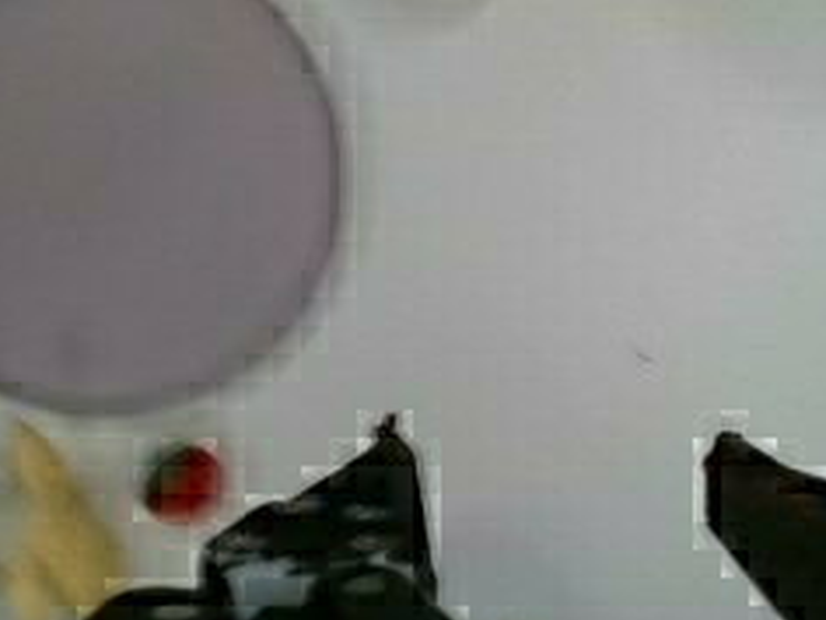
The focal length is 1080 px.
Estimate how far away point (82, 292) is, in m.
0.467
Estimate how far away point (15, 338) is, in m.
0.464
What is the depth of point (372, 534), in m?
0.126
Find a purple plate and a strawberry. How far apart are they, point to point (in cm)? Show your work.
Purple plate: at (89, 169), depth ≈ 46.8 cm
Strawberry: at (183, 478), depth ≈ 52.4 cm
Difference across the image ≈ 14.7 cm
Depth difference = 52.4 - 46.8 = 5.6 cm
Distance = √(difference across the image² + depth difference²) = √(14.7² + 5.6²) = 15.7 cm
